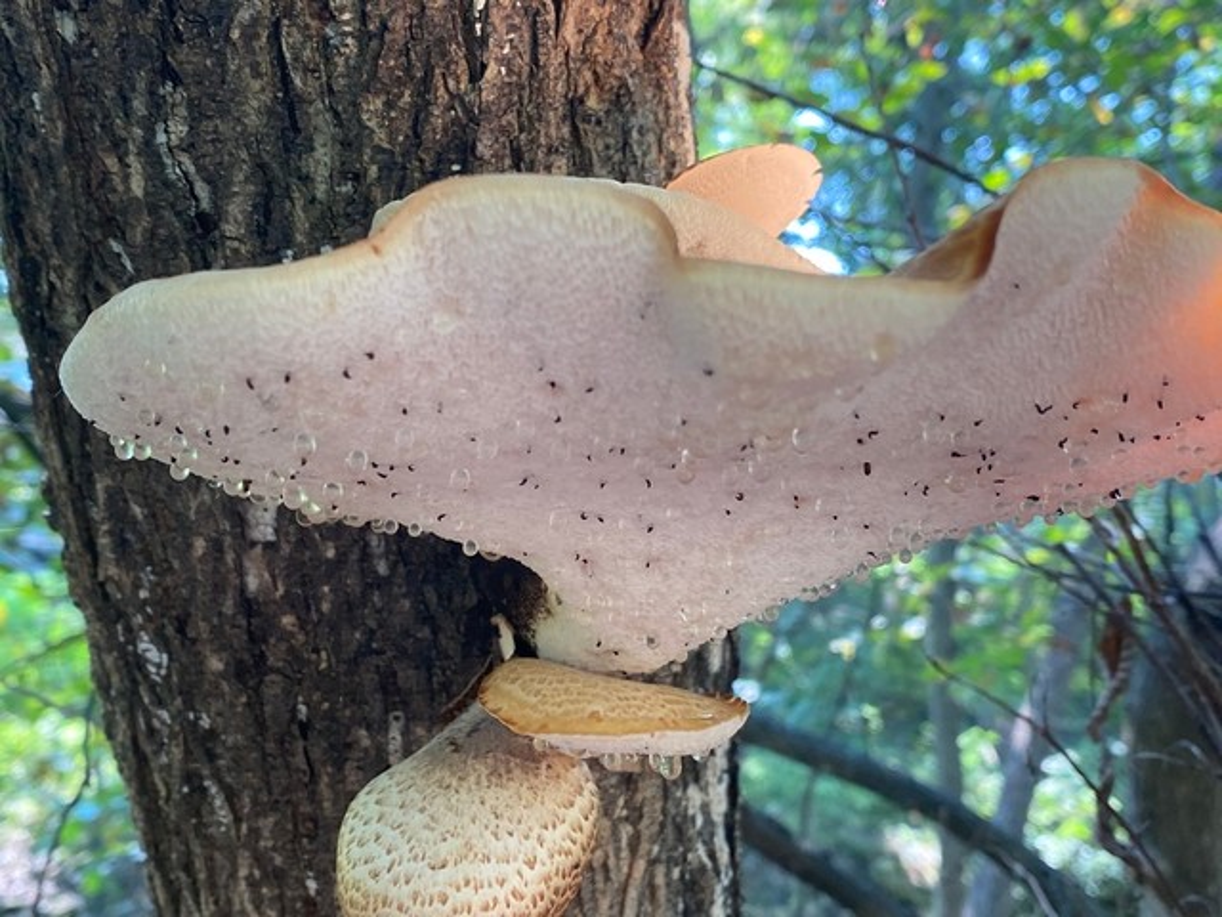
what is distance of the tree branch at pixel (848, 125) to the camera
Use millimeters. 861 mm
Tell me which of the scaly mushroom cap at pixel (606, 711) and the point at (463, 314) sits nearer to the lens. the point at (463, 314)
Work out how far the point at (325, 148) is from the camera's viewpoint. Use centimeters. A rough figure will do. 52 cm
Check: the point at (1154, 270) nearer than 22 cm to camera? no
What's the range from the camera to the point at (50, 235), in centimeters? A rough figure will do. 54 cm
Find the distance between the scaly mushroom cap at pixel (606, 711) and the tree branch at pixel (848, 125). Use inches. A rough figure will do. 20 in
